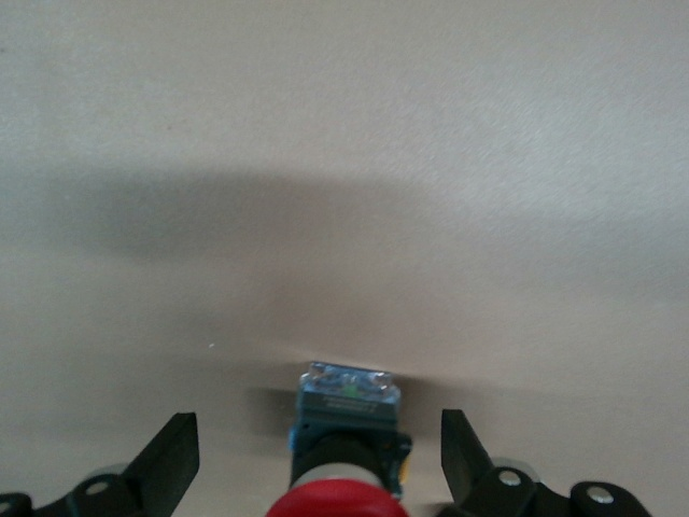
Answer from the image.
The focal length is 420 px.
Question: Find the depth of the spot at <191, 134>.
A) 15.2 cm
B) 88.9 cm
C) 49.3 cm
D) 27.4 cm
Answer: A

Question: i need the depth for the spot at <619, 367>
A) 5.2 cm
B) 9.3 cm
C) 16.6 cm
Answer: C

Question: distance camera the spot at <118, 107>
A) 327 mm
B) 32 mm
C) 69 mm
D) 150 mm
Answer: D

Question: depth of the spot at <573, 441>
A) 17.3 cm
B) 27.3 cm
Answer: A

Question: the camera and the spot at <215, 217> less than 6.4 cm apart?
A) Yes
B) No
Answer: B

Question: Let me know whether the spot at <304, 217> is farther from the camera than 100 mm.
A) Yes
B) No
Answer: A

